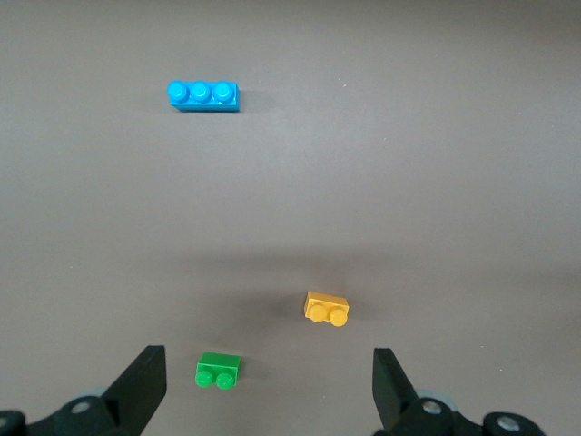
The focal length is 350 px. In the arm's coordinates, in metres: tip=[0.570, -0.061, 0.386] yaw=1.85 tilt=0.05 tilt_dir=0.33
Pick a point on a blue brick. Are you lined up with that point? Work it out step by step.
Blue brick: pixel (201, 95)
Spot straight below the gripper: (286, 227)
Offset right in the image ≈ -0.111 m
Offset up in the image ≈ 0.192 m
Image right, in the arm's axes = (cos(yaw), sin(yaw)) = (cos(1.85), sin(1.85)) = (-0.276, 0.961)
Image up, in the arm's axes = (-sin(yaw), cos(yaw)) = (-0.961, -0.276)
Move = offset right × image right + offset up × image up = -0.111 × (-0.276, 0.961) + 0.192 × (-0.961, -0.276) = (-0.154, -0.160) m
Goal = tip + move = (0.570, -0.061) + (-0.154, -0.160) = (0.416, -0.221) m
Distance to move = √((-0.154)² + (-0.160)²) = 0.222 m
Lined up (within 0.02 m)? 0.222 ≥ 0.02, so no
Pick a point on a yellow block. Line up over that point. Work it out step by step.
Yellow block: pixel (321, 306)
Spot straight below the gripper: (286, 227)
Offset right in the image ≈ 0.051 m
Offset up in the image ≈ -0.112 m
Image right, in the arm's axes = (cos(yaw), sin(yaw)) = (cos(1.85), sin(1.85)) = (-0.276, 0.961)
Image up, in the arm's axes = (-sin(yaw), cos(yaw)) = (-0.961, -0.276)
Move = offset right × image right + offset up × image up = 0.051 × (-0.276, 0.961) + (-0.112) × (-0.961, -0.276) = (0.094, 0.080) m
Goal = tip + move = (0.570, -0.061) + (0.094, 0.080) = (0.664, 0.019) m
Distance to move = √(0.094² + 0.080²) = 0.123 m
Lined up before moving (within 0.02 m)? 0.123 ≥ 0.02, so no
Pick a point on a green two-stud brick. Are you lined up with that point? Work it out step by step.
Green two-stud brick: pixel (216, 368)
Spot straight below the gripper: (286, 227)
Offset right in the image ≈ -0.110 m
Offset up in the image ≈ -0.208 m
Image right, in the arm's axes = (cos(yaw), sin(yaw)) = (cos(1.85), sin(1.85)) = (-0.276, 0.961)
Image up, in the arm's axes = (-sin(yaw), cos(yaw)) = (-0.961, -0.276)
Move = offset right × image right + offset up × image up = -0.110 × (-0.276, 0.961) + (-0.208) × (-0.961, -0.276) = (0.230, -0.048) m
Goal = tip + move = (0.570, -0.061) + (0.230, -0.048) = (0.800, -0.109) m
Distance to move = √(0.230² + (-0.048)²) = 0.235 m
Lined up (within 0.02 m)? 0.235 ≥ 0.02, so no
